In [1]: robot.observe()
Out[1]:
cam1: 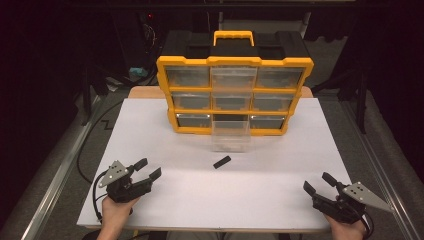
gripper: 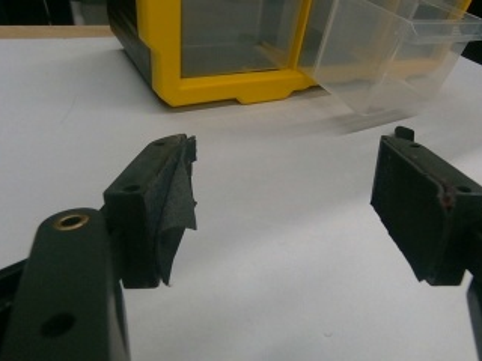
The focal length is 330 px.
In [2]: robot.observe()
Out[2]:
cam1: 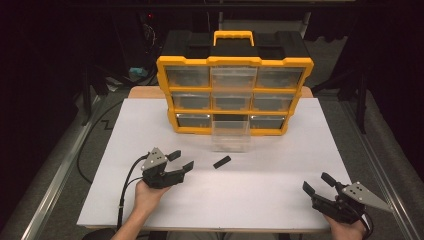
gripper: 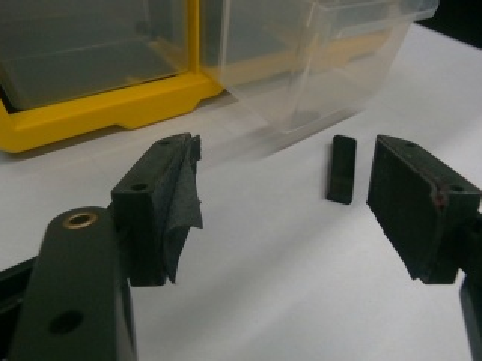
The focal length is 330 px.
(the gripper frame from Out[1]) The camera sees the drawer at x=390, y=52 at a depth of 9.1 in.
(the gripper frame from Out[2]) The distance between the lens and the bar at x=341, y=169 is 8.4 in.
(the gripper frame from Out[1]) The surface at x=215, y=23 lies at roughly 10.6 in from the camera.
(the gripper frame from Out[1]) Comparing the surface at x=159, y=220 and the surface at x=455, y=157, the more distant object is the surface at x=455, y=157.
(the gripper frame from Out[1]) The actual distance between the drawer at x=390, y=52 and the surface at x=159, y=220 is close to 8.7 in.
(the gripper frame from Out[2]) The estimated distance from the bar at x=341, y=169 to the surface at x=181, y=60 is 5.5 in.
